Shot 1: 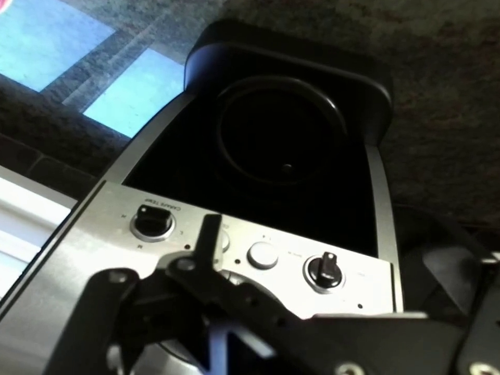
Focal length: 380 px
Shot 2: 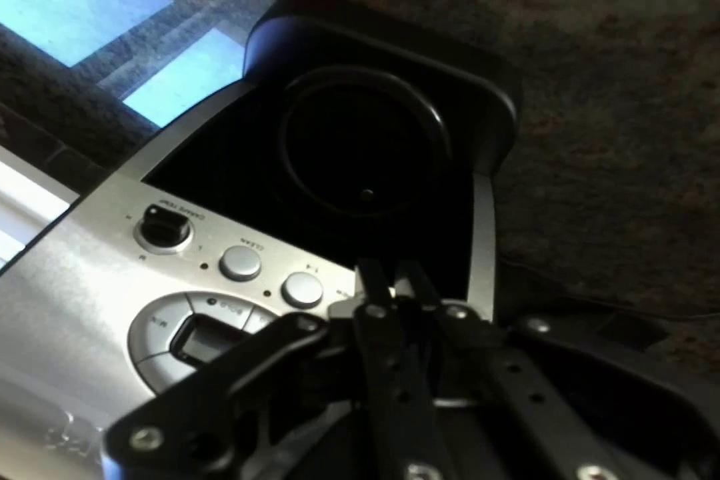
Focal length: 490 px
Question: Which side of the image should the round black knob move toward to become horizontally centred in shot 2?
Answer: Right

